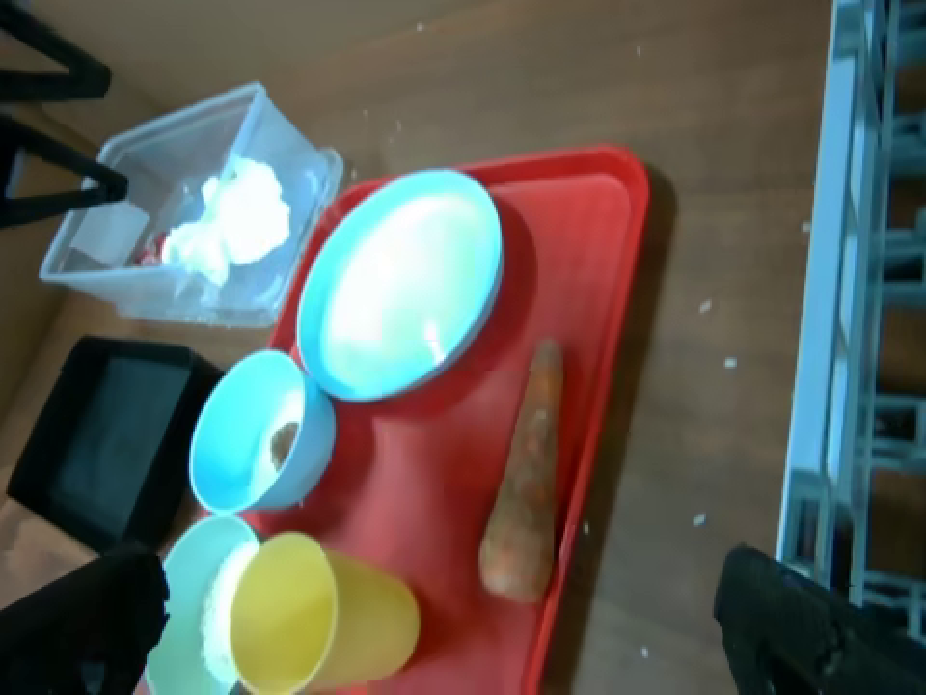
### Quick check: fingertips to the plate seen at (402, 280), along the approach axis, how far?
About 38.0 cm.

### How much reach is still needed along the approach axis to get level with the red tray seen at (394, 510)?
About 24.4 cm.

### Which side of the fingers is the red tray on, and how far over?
About 2.9 cm to the left.

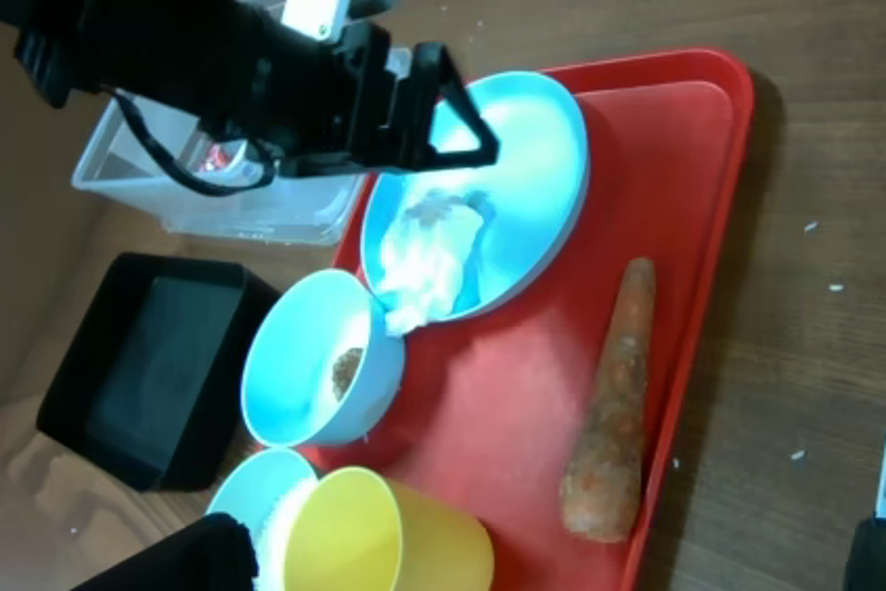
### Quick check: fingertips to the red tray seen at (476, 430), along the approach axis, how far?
About 25.3 cm.

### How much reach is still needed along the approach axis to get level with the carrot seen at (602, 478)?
About 17.0 cm.

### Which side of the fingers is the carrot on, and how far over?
About 2.4 cm to the right.

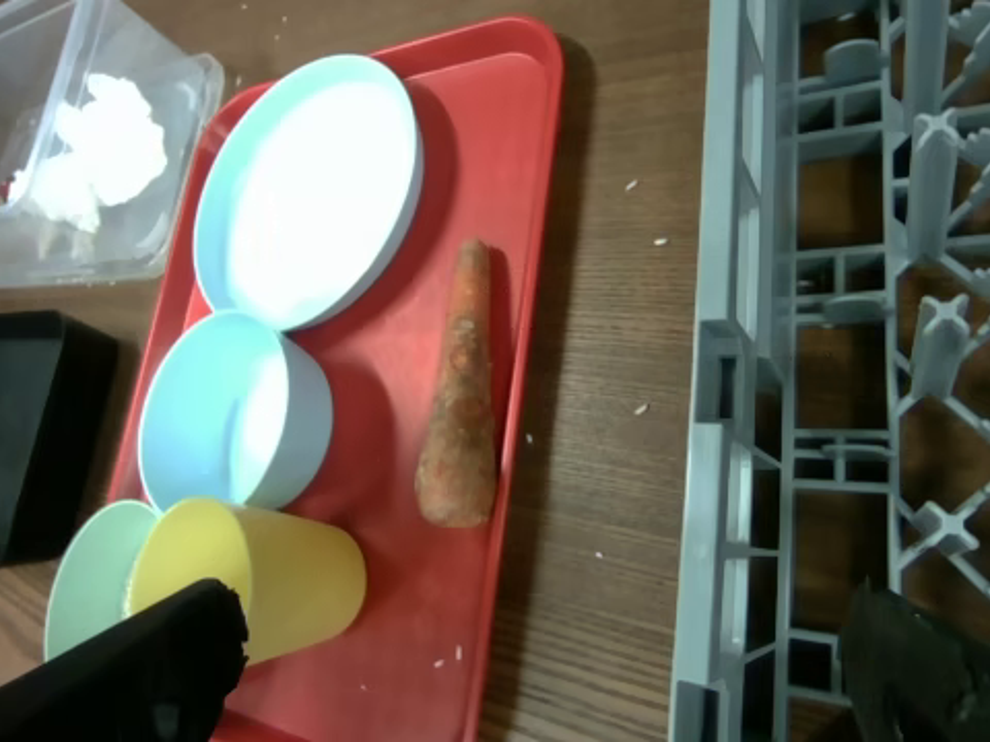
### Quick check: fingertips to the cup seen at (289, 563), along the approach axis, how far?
About 15.4 cm.

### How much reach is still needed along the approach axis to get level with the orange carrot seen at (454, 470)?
About 17.5 cm.

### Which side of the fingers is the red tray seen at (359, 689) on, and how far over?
About 8.8 cm to the left.

